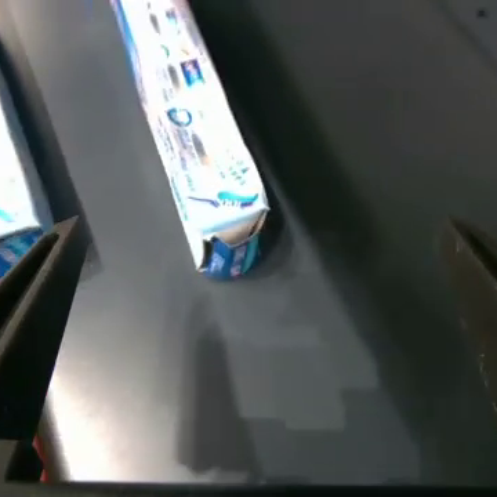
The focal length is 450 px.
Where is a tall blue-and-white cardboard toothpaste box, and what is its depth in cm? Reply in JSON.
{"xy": [217, 187], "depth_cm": 18.8}
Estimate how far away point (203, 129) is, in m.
0.20
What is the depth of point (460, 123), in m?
0.25
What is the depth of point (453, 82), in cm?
25.8
